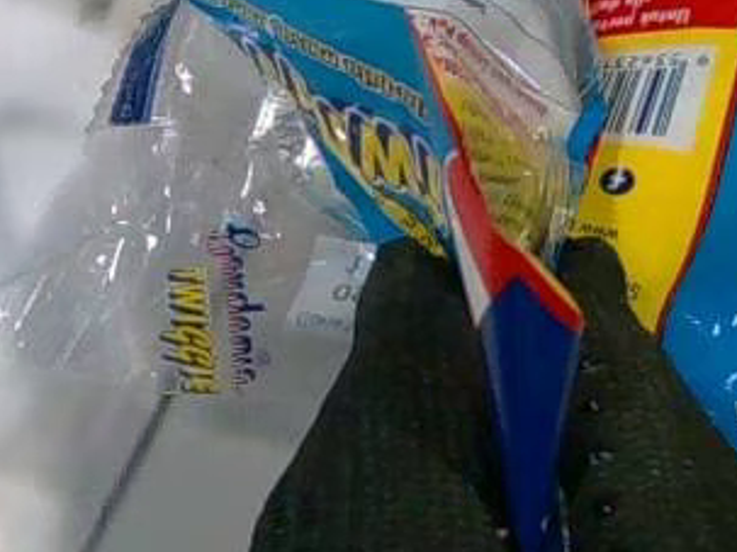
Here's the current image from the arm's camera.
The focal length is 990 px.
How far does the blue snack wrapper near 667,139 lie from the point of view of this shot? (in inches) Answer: 4.6 in.
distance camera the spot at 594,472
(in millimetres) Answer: 66 mm.
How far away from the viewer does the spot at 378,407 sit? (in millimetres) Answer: 68 mm.
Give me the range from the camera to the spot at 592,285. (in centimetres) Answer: 8.5 cm.
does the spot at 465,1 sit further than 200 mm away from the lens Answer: No.
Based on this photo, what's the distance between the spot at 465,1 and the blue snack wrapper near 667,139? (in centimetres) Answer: 3.1 cm.
